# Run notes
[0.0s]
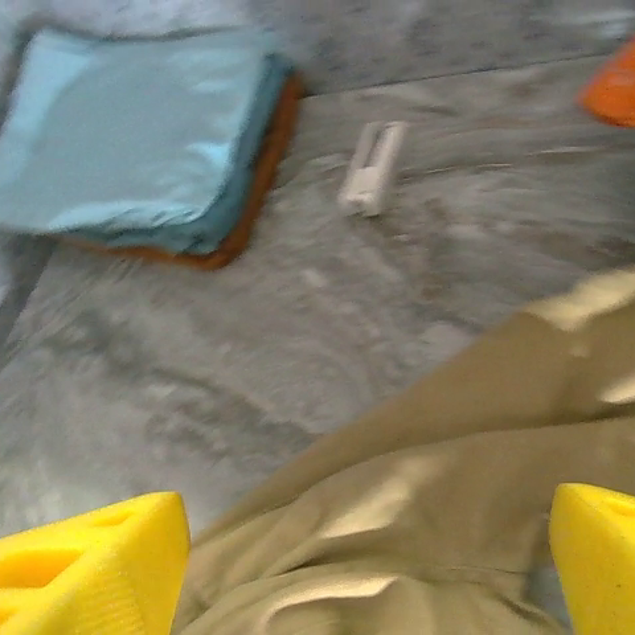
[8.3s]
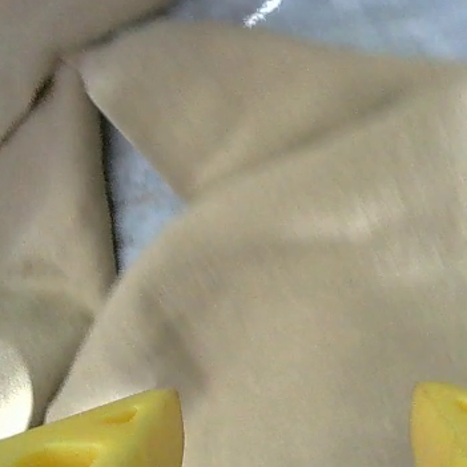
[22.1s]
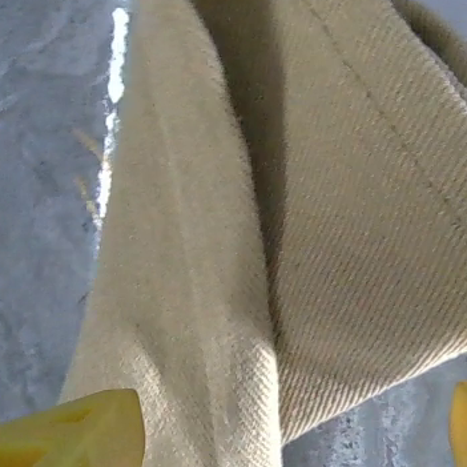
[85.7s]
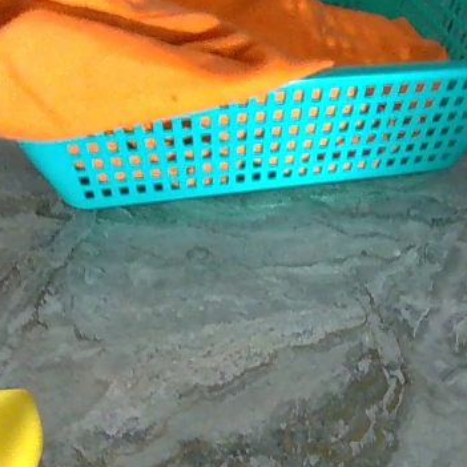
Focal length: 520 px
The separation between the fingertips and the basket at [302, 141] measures 24 centimeters.
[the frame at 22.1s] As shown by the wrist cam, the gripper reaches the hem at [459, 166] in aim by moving up.
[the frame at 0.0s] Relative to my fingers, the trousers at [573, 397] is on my right.
